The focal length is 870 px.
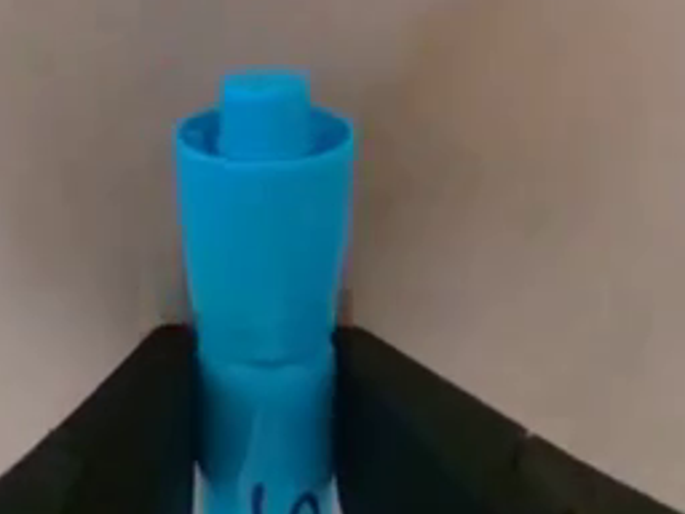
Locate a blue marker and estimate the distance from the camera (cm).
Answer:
[260, 269], 9.0 cm

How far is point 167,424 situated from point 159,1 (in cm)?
4.8

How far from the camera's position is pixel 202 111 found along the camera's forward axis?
102mm

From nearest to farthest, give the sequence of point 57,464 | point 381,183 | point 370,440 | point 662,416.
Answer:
point 57,464 → point 370,440 → point 381,183 → point 662,416

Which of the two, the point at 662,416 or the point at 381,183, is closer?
the point at 381,183

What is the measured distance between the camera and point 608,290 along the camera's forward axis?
0.128 metres

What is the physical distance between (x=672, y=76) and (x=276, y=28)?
1.97 inches

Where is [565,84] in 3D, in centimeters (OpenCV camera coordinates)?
(2.7, -2.1, 11.1)

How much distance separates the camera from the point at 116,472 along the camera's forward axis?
67 mm

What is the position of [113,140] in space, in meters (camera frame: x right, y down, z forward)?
(-0.028, -0.014, 0.101)

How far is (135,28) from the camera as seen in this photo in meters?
0.096

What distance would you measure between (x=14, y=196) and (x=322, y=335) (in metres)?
0.041

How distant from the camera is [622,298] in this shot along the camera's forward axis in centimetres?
12.9

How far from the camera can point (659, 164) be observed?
12.0 cm

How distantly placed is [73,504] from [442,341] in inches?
2.89

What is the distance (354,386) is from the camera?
9.4 centimetres

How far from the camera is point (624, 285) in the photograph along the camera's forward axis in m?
0.128

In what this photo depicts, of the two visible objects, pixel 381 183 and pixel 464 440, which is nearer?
pixel 464 440
